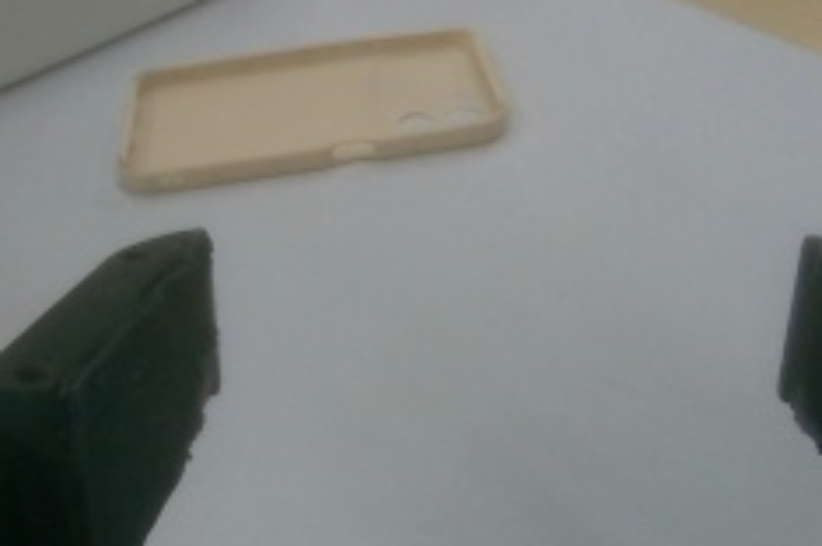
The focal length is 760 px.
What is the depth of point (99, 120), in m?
0.353
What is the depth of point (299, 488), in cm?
22.1
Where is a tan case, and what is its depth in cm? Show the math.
Location: (372, 99)
Endpoints: (128, 135), (499, 81)
Apparent span = √((499 − 128)² + (135 − 81)²) = 375 px
Actual span ≈ 17.0 cm
Distance = focal length × actual span / apparent span = 760 × 17.0 / 375 = 34.5 cm
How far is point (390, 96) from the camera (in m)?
0.355
